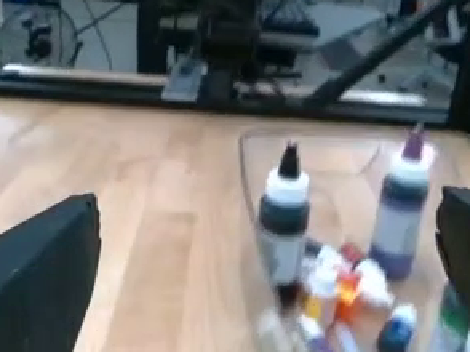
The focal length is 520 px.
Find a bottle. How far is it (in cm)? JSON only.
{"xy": [285, 197], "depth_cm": 34.2}
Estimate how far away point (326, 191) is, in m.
0.550
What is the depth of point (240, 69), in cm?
78.7
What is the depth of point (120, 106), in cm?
75.8
